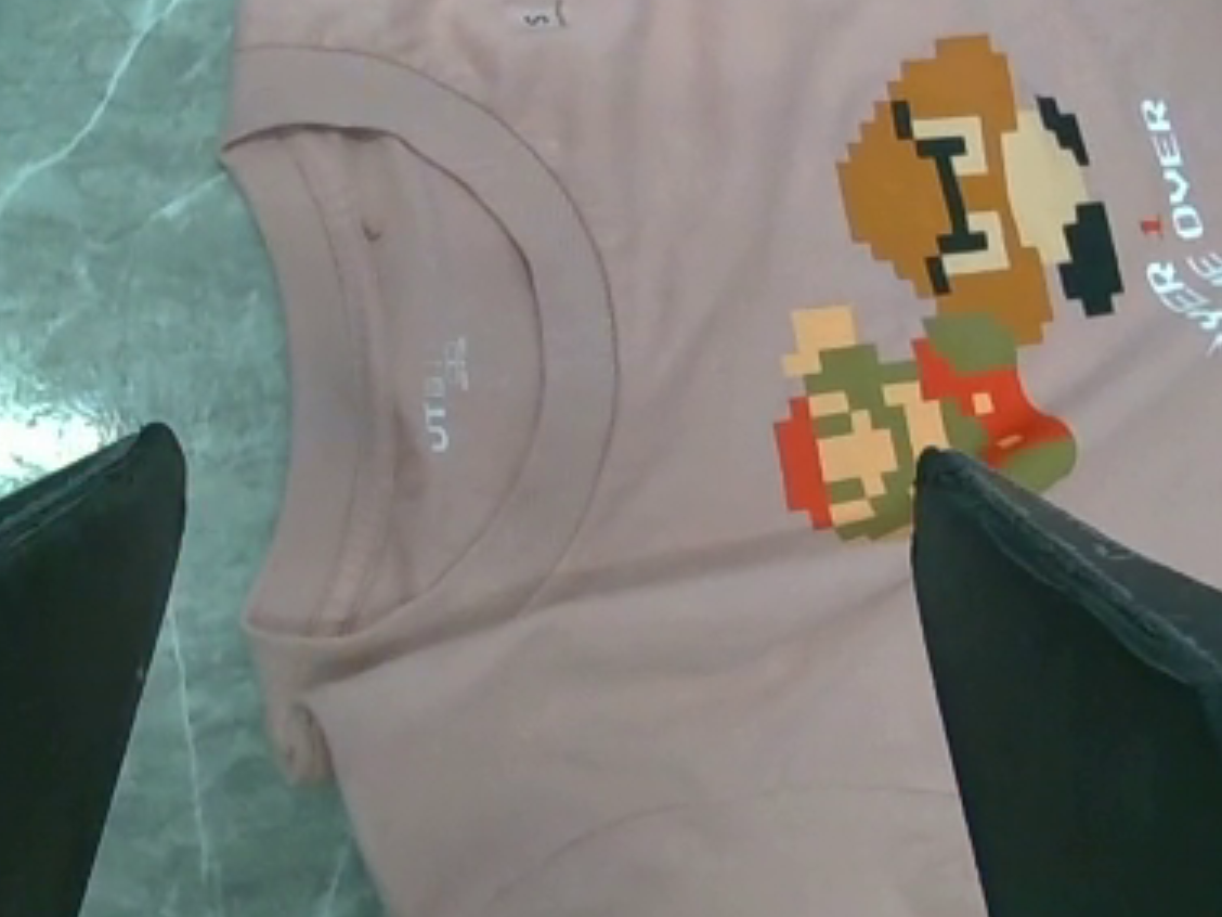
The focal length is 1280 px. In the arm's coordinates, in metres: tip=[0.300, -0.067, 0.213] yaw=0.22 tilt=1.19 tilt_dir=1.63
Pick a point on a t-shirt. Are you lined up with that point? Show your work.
T-shirt: at (768, 99)
Spot straight below the gripper: (276, 579)
Offset right in the picture ≈ 0.143 m
Offset up in the picture ≈ 0.160 m
Picture right, in the arm's axes = (cos(yaw), sin(yaw)) = (cos(0.22), sin(0.22)) = (0.976, 0.218)
Picture up, in the arm's axes = (-sin(yaw), cos(yaw)) = (-0.218, 0.976)
Move = offset right · picture right + offset up · picture up = 0.143 · (0.976, 0.218) + 0.160 · (-0.218, 0.976) = (0.105, 0.187) m
Target = tip + move = (0.300, -0.067) + (0.105, 0.187) = (0.405, 0.120) m
Length of the move = √(0.105² + 0.187²) = 0.214 m
Lined up (within 0.02 m)? 0.214 ≥ 0.02, so no
